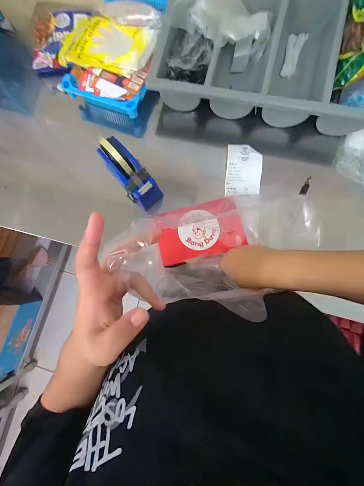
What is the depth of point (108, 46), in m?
0.489
